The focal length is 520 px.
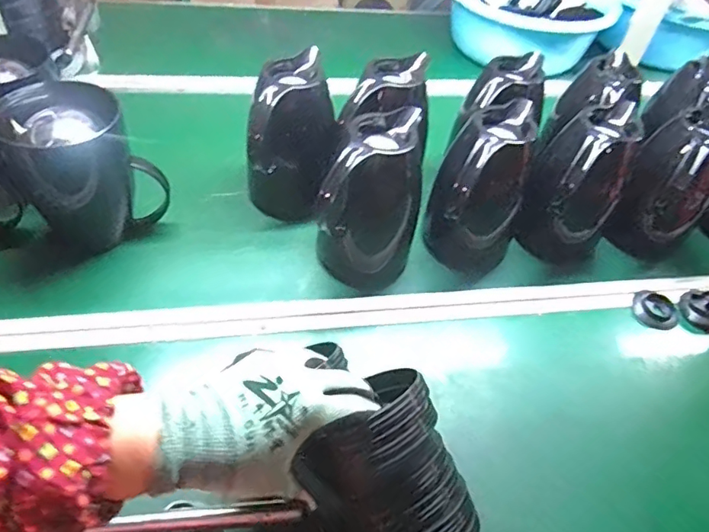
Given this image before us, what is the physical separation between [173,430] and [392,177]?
388 millimetres

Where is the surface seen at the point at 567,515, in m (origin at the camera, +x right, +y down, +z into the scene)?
(0.216, 0.253, 0.525)

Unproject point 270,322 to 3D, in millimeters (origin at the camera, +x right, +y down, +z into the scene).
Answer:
(-101, 67, 619)

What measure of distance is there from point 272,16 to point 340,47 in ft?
0.525

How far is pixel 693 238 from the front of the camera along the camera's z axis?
780 mm

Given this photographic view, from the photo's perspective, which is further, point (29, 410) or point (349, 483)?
point (349, 483)

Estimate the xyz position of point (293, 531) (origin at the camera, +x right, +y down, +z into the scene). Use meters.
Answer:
(-0.055, 0.238, 0.465)

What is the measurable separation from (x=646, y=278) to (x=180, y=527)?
0.656m

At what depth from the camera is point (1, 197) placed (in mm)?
637

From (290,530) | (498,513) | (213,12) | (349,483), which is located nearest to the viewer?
(349,483)

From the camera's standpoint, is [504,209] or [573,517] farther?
[504,209]

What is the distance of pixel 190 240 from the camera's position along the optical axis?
70.2 cm

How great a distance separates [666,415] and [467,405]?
29.3 cm

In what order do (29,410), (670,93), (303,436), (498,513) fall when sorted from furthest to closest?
(670,93)
(498,513)
(303,436)
(29,410)

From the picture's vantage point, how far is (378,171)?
599 millimetres

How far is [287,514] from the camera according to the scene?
43.2 centimetres

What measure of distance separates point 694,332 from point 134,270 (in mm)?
746

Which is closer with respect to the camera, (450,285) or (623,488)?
(623,488)

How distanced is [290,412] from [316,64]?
49.6 centimetres

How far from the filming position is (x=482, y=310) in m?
0.670

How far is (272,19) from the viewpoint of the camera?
3.705 ft

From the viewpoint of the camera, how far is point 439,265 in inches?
28.04

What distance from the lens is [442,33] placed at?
3.749 ft
